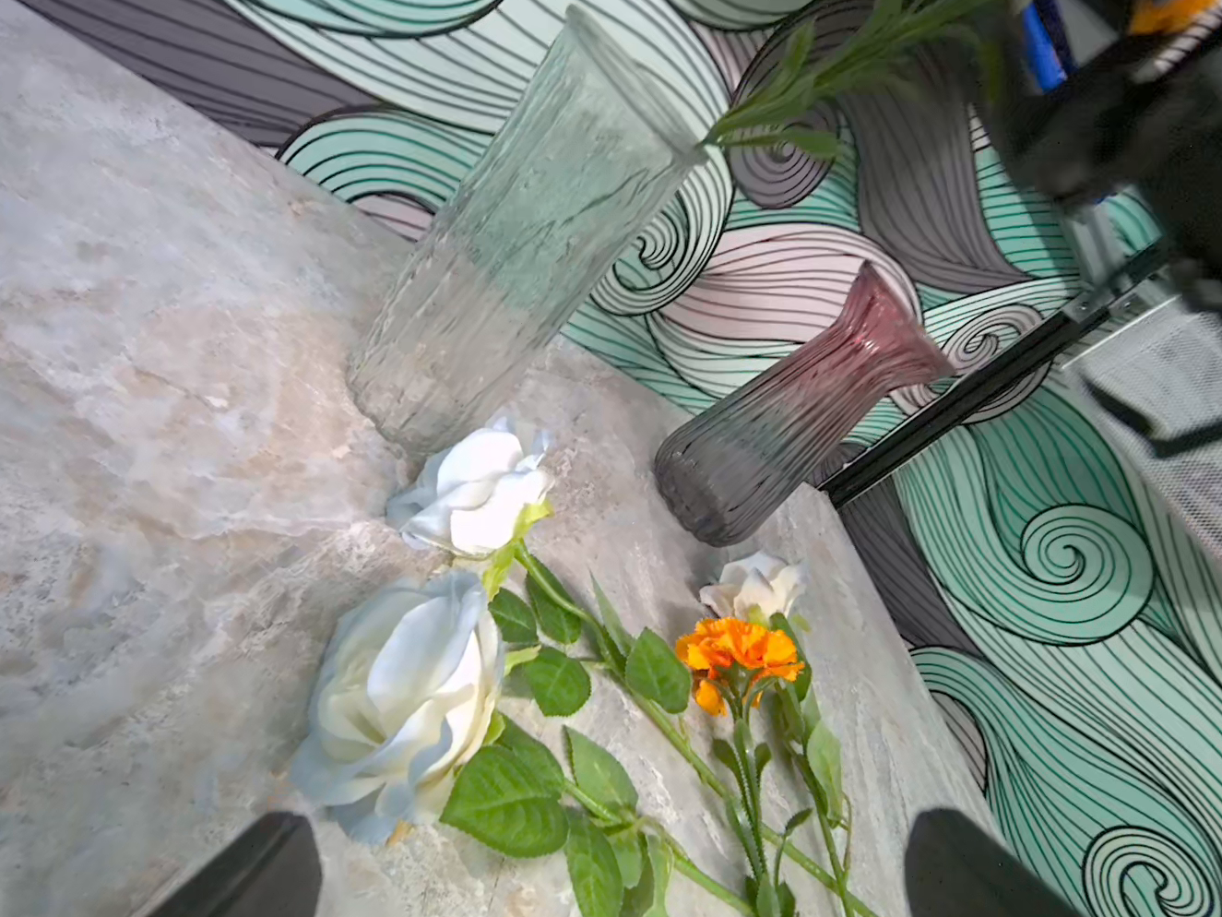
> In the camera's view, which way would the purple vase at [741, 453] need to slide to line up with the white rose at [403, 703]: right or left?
left
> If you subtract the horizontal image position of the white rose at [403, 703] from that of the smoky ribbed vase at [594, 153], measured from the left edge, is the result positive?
yes
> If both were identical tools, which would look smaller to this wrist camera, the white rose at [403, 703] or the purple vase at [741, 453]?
the purple vase
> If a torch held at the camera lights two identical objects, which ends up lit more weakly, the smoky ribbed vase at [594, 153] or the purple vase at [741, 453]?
the purple vase
